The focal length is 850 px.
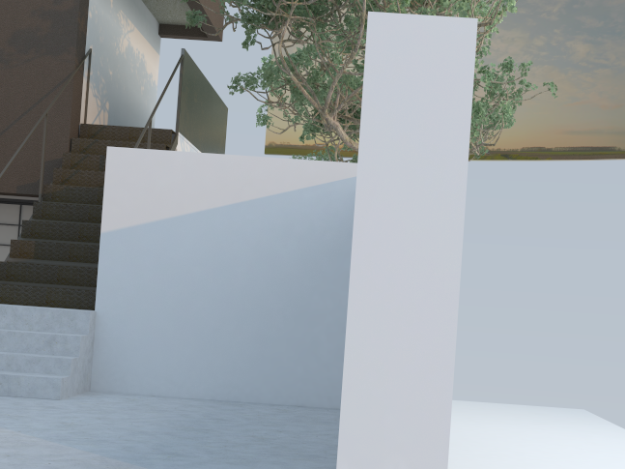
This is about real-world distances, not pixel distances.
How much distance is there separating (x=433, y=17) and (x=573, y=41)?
58.6 ft

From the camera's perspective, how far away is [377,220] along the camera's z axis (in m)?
3.75

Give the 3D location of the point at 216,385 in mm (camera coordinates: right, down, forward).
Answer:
(-870, 1376, 7765)

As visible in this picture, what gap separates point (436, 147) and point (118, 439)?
2927mm

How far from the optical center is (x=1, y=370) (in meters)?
7.35

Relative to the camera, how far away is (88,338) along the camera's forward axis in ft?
25.3

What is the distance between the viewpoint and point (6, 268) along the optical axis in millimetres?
8421

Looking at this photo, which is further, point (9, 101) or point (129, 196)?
point (9, 101)

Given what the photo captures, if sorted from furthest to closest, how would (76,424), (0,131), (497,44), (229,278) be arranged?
(497,44), (0,131), (229,278), (76,424)

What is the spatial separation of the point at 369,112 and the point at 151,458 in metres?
2.38

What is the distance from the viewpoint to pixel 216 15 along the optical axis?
44.1ft

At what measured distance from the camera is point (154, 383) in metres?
7.81

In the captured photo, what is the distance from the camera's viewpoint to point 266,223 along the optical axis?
25.8 feet

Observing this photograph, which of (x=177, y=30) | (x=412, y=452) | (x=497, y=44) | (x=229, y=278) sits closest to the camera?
(x=412, y=452)

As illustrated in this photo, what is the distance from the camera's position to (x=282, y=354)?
25.4ft

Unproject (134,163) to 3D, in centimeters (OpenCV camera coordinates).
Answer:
(-162, -64, 799)

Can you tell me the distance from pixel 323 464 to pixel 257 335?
9.60 feet

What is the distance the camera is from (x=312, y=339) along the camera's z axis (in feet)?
25.4

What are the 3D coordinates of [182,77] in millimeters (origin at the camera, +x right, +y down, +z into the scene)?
(-1591, -1909, 10732)

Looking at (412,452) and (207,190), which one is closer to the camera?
(412,452)

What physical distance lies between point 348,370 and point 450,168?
995 millimetres

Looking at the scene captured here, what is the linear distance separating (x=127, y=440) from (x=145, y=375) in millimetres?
2476

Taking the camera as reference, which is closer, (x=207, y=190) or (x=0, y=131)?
(x=207, y=190)
